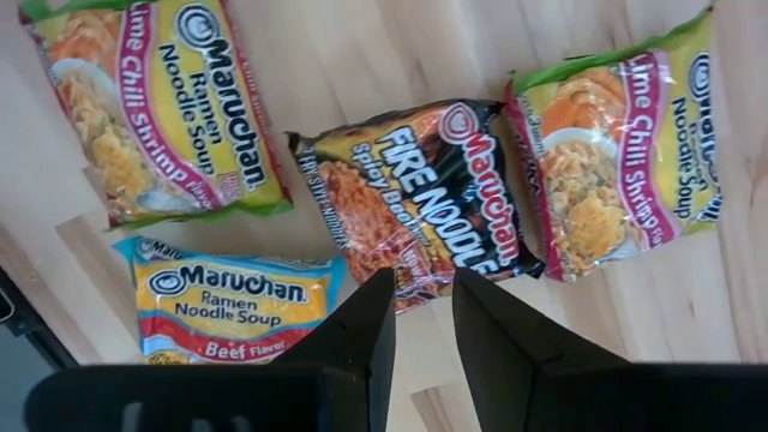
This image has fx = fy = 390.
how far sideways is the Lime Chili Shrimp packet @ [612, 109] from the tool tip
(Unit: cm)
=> Right by 10.1 centimeters.
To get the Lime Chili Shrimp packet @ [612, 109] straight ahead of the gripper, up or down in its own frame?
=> Up.
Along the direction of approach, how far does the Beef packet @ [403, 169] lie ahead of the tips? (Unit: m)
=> 0.104 meters.
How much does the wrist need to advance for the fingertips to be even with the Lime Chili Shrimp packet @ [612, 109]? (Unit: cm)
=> 10.7 centimeters.
